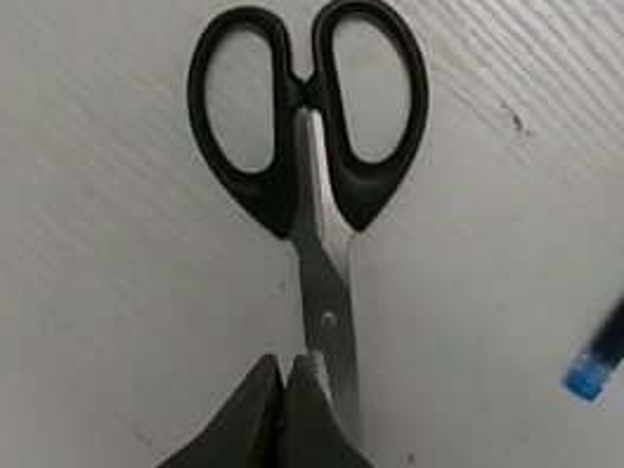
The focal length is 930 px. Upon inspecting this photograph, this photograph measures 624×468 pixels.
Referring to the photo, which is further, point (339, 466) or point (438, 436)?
point (438, 436)

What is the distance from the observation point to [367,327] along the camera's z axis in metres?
0.263

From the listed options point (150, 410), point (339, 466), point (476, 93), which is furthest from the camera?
point (150, 410)

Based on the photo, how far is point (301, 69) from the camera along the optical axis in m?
0.254

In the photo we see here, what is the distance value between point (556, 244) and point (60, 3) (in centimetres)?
15.2

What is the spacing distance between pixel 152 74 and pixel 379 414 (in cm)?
11.6

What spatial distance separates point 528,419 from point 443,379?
2.7 centimetres

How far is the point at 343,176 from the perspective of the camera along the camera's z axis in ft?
0.828

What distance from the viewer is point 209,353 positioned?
268mm

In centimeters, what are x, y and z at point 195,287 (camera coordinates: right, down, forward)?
(-3.3, 1.5, 26.6)

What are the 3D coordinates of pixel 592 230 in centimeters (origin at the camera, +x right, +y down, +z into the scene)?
(7.7, -0.1, 25.3)

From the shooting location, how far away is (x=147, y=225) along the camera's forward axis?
26.5 cm

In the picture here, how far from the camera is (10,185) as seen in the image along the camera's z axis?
26.7 centimetres

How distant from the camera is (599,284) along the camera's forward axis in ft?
0.837

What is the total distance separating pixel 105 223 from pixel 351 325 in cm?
7.6

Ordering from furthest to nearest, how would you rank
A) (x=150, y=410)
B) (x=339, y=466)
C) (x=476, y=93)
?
(x=150, y=410)
(x=476, y=93)
(x=339, y=466)

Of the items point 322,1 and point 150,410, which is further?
point 150,410

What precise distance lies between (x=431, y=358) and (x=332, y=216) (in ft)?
0.162

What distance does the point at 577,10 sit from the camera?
0.246 m

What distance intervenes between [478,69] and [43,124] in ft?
0.400

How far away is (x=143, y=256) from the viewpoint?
26.6cm

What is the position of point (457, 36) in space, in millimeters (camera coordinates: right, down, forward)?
(39, -53, 250)
